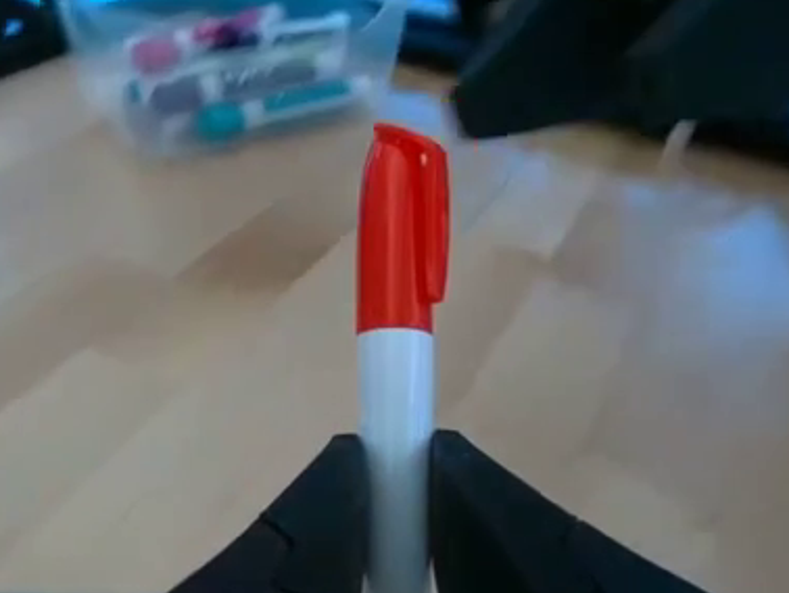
Question: Before the grasp: does the red cap at (405, 180) fit within a 3cm grip aperture? Answer yes or no.
Answer: Yes.

